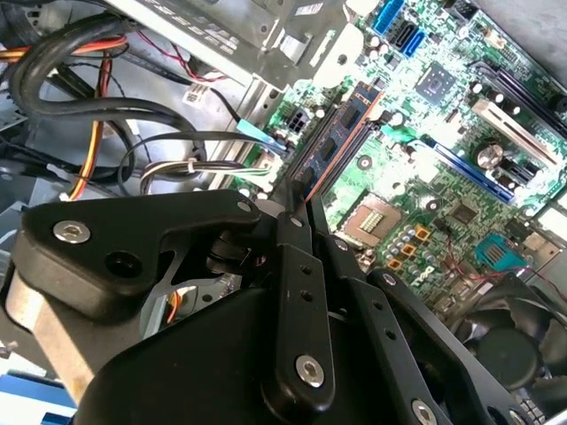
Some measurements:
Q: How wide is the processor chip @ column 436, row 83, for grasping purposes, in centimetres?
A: Probably around 2.2 cm.
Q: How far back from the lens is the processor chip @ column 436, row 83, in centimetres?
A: It's 24.5 cm away.
